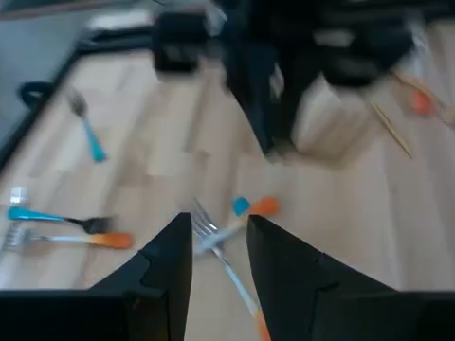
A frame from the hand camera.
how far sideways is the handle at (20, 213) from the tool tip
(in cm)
My estimate is 26.8 centimeters left.

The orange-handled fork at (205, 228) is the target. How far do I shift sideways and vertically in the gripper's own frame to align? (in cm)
Shift 0.5 centimeters right and 13.5 centimeters down.

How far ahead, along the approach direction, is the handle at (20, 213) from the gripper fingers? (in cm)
That'd be 31.0 centimeters.

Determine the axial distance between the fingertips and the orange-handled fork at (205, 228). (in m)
Around 0.231 meters to go.

